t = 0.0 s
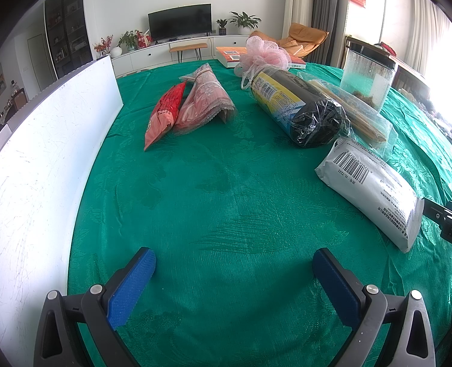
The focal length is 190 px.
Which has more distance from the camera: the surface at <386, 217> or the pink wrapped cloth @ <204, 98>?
pink wrapped cloth @ <204, 98>
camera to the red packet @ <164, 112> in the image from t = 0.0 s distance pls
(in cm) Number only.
17.0
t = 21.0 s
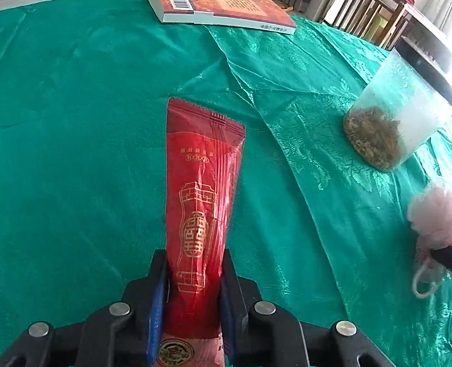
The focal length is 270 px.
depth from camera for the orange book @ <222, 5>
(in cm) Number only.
30.2
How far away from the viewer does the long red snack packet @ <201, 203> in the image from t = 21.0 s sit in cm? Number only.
9.8
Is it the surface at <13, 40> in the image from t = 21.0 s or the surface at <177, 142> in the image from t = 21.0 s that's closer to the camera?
surface at <177, 142> in the image from t = 21.0 s
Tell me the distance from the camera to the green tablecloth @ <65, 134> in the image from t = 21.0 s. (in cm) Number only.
15.8
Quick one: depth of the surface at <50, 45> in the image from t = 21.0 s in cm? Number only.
20.5
